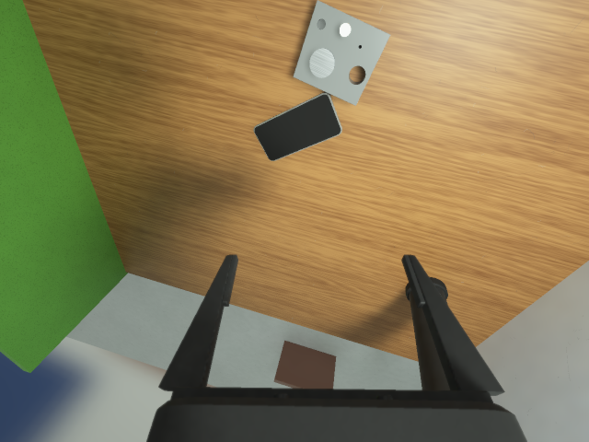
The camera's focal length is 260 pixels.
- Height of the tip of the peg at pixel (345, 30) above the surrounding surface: 1 cm
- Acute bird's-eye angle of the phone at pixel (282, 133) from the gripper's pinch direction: 25°
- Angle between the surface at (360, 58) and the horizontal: 0°
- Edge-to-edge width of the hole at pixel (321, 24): 1 cm
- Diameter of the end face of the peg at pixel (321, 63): 4 cm
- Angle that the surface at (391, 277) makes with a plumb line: 90°
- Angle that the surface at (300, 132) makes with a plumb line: 90°
